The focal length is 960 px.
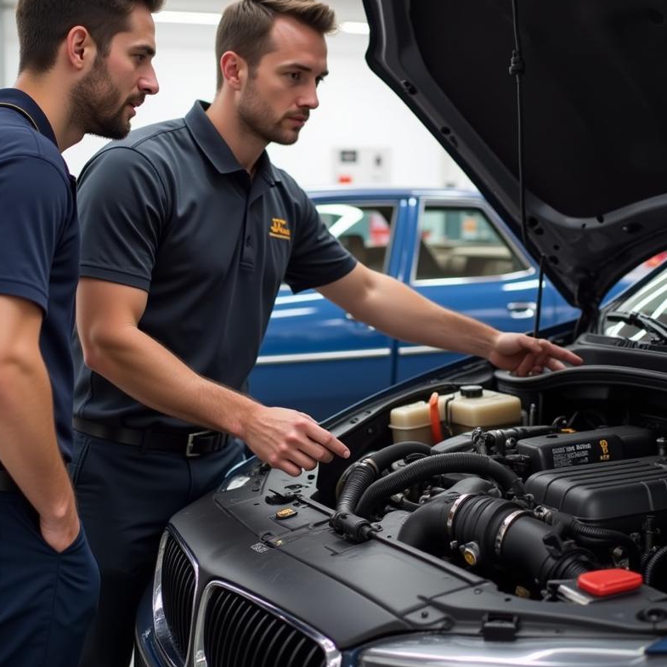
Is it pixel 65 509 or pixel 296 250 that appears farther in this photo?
pixel 296 250

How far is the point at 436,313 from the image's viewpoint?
110 inches

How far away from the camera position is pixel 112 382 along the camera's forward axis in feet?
7.19

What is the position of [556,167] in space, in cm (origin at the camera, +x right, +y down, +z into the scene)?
(61, -45, 259)

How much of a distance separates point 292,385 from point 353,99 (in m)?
8.53

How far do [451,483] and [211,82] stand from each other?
33.1 feet

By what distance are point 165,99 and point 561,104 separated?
31.4 feet

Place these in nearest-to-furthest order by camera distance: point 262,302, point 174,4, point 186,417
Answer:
point 186,417
point 262,302
point 174,4

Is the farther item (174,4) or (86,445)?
(174,4)

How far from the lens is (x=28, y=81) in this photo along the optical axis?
178 cm

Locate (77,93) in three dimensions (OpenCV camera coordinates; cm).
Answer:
(-48, -45, 179)

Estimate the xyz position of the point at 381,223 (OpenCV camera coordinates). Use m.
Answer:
(0.25, -0.58, 5.01)

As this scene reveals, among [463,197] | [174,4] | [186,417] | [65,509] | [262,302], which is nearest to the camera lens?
[65,509]

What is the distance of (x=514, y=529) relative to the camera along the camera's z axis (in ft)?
5.57

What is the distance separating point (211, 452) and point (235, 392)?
39 centimetres

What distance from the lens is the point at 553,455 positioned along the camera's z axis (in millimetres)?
2159

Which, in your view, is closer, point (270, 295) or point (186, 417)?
point (186, 417)

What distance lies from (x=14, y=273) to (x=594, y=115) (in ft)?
4.98

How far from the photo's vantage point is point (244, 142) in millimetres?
2435

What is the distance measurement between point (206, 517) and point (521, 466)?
712 mm

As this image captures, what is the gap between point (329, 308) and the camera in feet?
14.9

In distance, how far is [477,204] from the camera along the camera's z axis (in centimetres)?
515

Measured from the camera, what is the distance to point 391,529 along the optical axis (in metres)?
1.91
